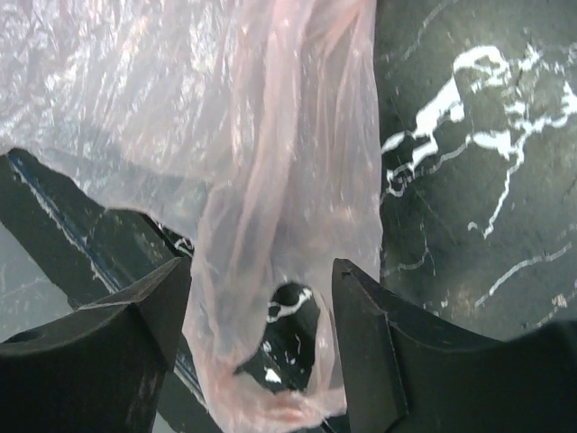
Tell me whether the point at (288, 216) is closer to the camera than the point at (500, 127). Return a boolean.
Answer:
false
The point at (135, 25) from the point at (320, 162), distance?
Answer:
The 3D distance between the point at (135, 25) and the point at (320, 162) comes to 13.8 cm.
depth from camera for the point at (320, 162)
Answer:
From the lens, the point at (320, 162) is about 21.6 cm away.
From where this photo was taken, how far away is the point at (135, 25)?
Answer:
Looking through the camera, the point at (135, 25) is about 23.0 cm away.
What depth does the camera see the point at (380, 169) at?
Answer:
The point at (380, 169) lies at roughly 21.2 cm from the camera.
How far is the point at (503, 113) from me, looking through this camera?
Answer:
Judging by eye, the point at (503, 113) is 18.7 cm from the camera.
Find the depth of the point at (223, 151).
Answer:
From the lens, the point at (223, 151) is about 22.9 cm away.
